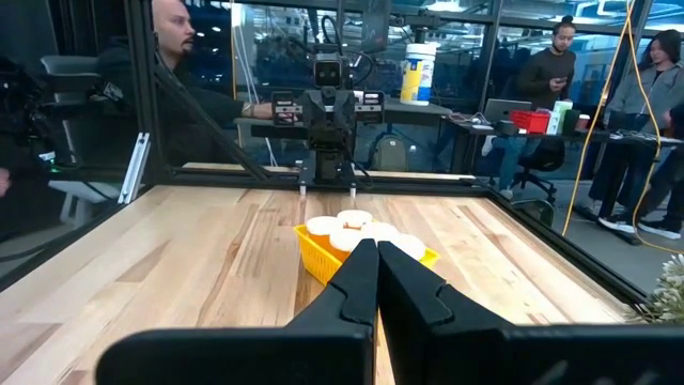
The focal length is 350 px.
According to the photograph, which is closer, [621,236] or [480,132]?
[480,132]

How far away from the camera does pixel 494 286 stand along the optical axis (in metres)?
0.449

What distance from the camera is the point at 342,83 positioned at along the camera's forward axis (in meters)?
0.579

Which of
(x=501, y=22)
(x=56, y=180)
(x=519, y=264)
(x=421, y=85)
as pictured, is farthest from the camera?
(x=501, y=22)

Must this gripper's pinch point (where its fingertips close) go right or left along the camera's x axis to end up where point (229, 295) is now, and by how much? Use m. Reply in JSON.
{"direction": "left", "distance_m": 0.147}

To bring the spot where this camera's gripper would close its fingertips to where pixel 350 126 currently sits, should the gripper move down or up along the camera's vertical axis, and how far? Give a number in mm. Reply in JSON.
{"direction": "up", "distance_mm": 126}

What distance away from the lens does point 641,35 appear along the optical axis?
327.2 centimetres

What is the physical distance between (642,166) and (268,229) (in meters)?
3.035

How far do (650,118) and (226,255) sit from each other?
122.27 inches

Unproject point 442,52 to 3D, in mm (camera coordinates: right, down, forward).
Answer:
(952, -1403, 3479)

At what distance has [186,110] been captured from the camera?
0.691 meters

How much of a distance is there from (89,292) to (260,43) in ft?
10.830

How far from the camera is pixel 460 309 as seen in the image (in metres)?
0.063

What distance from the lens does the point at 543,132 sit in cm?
233.0

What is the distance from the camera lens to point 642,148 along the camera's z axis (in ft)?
8.195

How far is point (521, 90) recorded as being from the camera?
2.628 m

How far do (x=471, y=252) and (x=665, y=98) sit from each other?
2.844 m

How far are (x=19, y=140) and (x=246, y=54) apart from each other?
2.900m

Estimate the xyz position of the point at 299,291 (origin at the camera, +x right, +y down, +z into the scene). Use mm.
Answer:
(-58, 118, 412)

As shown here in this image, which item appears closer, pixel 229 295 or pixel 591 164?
pixel 229 295

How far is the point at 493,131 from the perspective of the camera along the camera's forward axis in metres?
2.256

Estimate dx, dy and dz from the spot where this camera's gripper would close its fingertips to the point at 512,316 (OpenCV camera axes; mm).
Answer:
(177, 123, 286)

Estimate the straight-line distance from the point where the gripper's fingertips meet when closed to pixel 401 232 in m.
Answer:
0.484

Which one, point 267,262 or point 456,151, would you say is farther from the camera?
point 456,151

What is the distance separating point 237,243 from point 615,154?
3157mm

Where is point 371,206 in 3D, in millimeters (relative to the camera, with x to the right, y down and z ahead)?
(45, 29, 688)

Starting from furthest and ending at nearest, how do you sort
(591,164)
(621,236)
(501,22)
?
(501,22) > (591,164) > (621,236)
